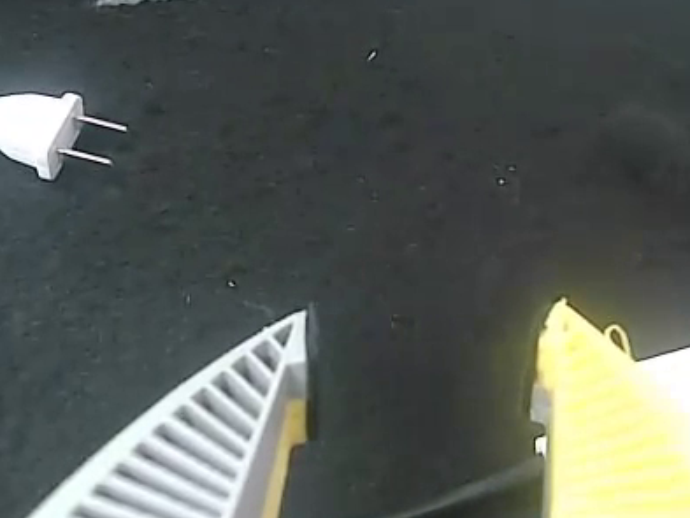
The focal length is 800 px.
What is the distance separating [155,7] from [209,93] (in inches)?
1.77

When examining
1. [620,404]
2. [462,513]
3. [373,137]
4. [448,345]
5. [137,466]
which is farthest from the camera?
[373,137]

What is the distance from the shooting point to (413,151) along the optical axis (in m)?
0.245

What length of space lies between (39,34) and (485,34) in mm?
149

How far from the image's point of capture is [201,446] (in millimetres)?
93

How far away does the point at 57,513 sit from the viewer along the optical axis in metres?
0.082

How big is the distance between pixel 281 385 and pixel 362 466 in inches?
3.55

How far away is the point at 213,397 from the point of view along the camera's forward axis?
0.335 ft

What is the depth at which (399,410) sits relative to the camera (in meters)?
0.198

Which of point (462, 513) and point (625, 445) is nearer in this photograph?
point (625, 445)

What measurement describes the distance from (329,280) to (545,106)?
0.328ft

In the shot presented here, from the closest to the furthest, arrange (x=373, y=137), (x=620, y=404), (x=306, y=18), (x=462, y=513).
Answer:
(x=620, y=404), (x=462, y=513), (x=373, y=137), (x=306, y=18)

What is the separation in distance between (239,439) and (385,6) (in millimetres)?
220

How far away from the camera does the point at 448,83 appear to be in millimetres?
263

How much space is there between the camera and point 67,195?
0.742ft

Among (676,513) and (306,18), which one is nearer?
(676,513)

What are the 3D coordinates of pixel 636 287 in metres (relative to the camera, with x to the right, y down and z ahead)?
(0.082, 0.008, 0.222)

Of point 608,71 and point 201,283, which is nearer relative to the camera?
point 201,283

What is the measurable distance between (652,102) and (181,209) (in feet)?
0.525

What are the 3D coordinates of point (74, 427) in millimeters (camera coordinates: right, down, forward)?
(-62, 38, 191)

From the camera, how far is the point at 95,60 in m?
0.256

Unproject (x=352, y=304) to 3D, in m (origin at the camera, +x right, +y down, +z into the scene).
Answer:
(0.002, 0.012, 0.213)

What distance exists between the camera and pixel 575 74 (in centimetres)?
27.0
